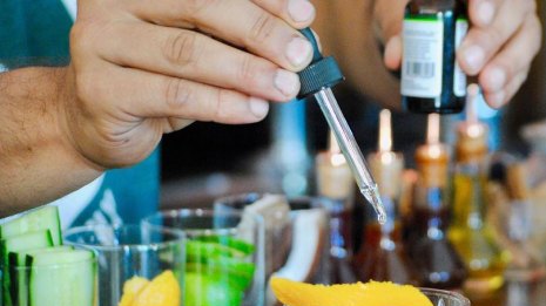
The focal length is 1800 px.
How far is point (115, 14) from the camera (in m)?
0.91
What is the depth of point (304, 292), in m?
0.88
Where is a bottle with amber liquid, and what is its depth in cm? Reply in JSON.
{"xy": [473, 209], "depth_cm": 131.7}
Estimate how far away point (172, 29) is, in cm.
90.3
